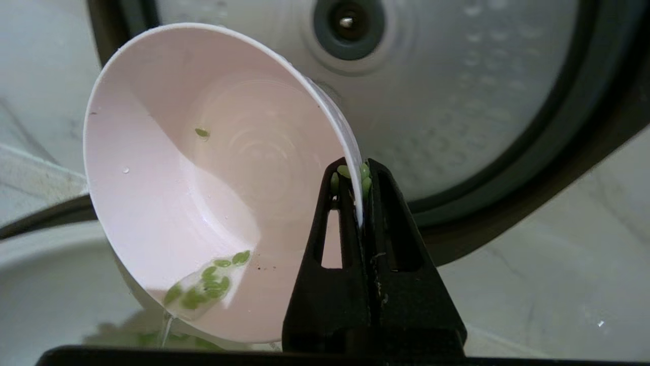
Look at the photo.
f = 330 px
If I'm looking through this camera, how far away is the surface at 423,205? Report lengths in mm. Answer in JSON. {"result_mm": 207}
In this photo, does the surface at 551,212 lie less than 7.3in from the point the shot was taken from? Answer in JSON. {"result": false}
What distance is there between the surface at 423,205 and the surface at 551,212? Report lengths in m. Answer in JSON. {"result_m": 0.229}
